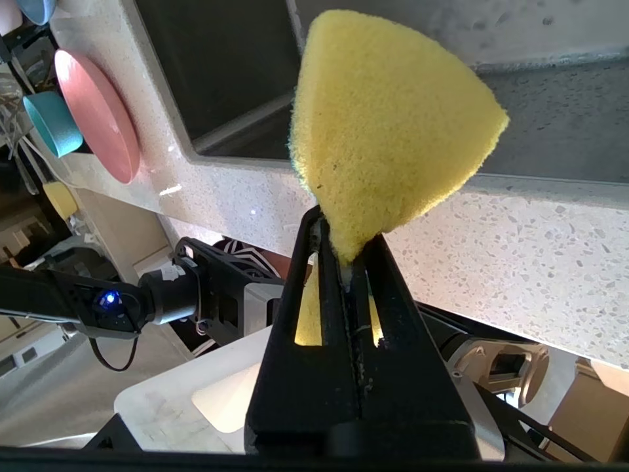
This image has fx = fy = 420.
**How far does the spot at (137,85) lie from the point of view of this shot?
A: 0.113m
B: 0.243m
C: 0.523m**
C

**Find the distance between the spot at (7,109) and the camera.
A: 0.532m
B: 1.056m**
B

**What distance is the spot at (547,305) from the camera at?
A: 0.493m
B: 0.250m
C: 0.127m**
B

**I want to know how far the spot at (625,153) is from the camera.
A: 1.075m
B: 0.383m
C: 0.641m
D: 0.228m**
D

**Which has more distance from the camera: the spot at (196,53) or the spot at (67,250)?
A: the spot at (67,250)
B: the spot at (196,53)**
A

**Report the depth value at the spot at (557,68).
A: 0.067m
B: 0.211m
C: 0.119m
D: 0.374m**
D

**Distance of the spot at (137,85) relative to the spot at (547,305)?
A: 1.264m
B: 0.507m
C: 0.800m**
B

